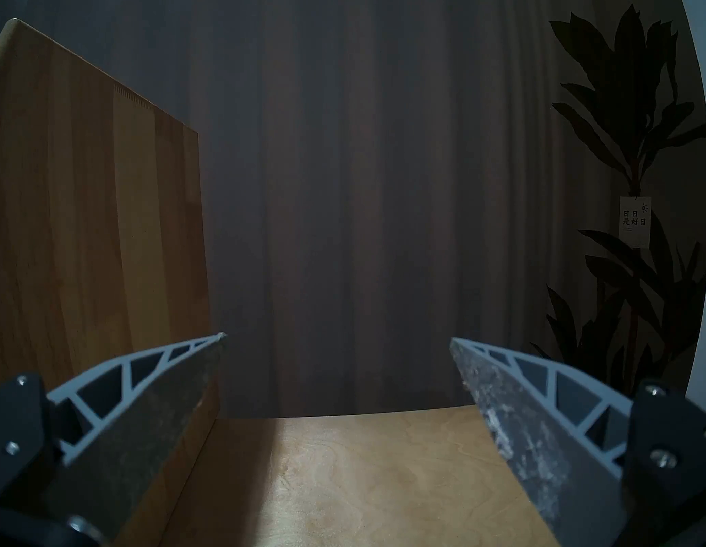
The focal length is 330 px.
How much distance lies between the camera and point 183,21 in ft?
2.72

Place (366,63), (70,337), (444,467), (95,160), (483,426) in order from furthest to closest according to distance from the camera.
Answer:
(366,63) > (483,426) > (444,467) > (95,160) > (70,337)

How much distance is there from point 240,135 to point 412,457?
88.5 centimetres

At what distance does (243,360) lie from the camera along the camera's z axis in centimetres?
98.6

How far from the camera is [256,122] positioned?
0.89 metres

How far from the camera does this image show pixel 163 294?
0.31m

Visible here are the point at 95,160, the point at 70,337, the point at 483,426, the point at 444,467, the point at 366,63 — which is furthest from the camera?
the point at 366,63

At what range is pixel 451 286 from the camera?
98.4cm

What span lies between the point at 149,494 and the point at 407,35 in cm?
113.6

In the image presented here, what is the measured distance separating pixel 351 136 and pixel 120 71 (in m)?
0.73

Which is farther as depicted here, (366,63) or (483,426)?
(366,63)

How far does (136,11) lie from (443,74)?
966 millimetres

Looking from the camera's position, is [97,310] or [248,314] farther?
[248,314]

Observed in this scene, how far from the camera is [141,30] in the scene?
811 millimetres

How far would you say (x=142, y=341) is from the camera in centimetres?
26.5

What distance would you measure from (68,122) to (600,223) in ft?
4.27

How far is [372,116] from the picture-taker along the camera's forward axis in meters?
0.90

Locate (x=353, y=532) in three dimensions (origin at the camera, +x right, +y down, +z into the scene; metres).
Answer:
(0.001, 0.235, 0.282)

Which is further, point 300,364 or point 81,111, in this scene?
point 300,364

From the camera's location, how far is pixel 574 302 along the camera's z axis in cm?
104.0

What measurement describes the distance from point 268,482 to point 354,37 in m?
1.05

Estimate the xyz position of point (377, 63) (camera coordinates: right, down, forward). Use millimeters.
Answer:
(73, -598, 878)

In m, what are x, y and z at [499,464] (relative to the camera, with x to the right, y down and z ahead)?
(0.165, 0.216, 0.358)
